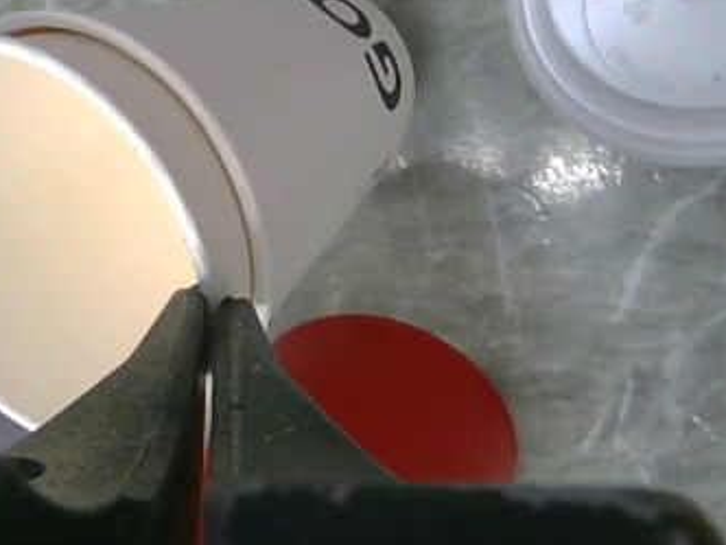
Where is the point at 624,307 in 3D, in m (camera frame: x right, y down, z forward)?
(0.083, 0.011, 0.289)

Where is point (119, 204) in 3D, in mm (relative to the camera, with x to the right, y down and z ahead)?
(-57, -16, 197)

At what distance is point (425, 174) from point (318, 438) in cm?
20.6

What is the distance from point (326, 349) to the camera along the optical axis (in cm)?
30.4

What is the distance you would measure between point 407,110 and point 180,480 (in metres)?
0.181

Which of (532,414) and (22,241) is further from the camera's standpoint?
(532,414)

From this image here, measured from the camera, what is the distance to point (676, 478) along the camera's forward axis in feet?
1.030

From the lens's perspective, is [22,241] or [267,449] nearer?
[267,449]

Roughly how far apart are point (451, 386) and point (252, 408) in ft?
0.699

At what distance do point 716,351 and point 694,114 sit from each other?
8.4 cm

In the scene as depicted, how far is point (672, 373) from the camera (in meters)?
0.295

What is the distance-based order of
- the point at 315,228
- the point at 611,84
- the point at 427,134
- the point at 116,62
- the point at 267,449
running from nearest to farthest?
the point at 267,449, the point at 116,62, the point at 315,228, the point at 611,84, the point at 427,134

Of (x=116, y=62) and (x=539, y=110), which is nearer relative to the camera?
(x=116, y=62)

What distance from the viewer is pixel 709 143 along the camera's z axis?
0.793 feet

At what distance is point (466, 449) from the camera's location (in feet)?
0.939

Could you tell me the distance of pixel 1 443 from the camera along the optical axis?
377 mm

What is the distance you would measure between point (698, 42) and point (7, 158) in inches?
7.03

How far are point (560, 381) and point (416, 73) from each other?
11.8 cm

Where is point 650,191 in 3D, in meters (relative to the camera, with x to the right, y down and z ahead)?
(0.086, -0.025, 0.268)

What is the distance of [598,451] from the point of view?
31.8 cm

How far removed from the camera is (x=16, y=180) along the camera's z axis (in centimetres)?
17.9

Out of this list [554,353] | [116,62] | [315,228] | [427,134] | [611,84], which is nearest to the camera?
[116,62]

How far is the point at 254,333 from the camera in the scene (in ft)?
0.395
